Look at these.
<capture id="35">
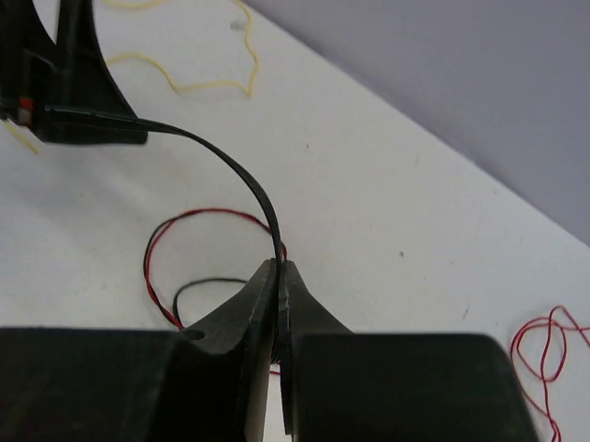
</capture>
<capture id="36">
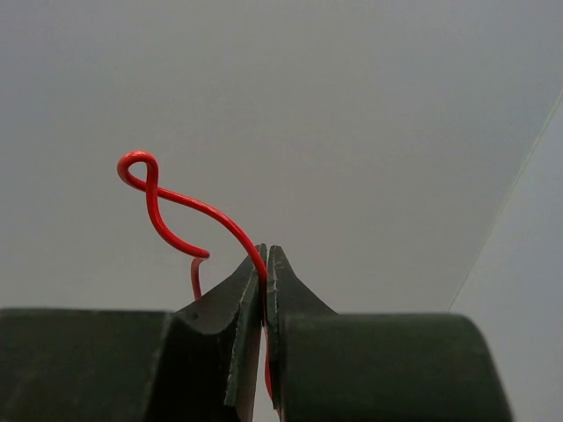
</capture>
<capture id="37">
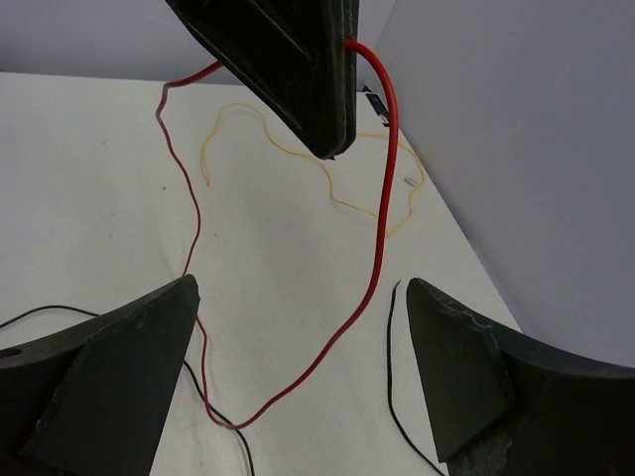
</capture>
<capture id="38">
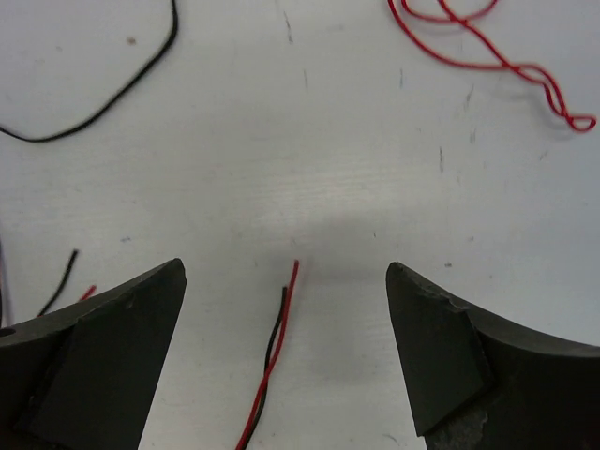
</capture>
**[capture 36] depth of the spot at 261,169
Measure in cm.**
34.6

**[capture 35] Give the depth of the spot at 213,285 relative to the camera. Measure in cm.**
44.0

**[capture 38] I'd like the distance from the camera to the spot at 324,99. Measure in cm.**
24.5

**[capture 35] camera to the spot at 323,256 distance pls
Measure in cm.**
48.0

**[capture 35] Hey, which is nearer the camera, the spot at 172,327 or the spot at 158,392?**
spot at 158,392

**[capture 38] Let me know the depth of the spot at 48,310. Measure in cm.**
26.8

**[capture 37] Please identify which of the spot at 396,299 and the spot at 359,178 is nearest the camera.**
spot at 396,299

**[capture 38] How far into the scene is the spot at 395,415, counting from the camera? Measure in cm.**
24.4

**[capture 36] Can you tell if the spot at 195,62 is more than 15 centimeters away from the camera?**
yes

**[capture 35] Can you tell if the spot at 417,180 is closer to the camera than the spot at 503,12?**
no

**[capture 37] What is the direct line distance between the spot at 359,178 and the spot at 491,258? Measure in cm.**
26.8

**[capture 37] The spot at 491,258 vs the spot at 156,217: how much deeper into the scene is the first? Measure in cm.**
13.5

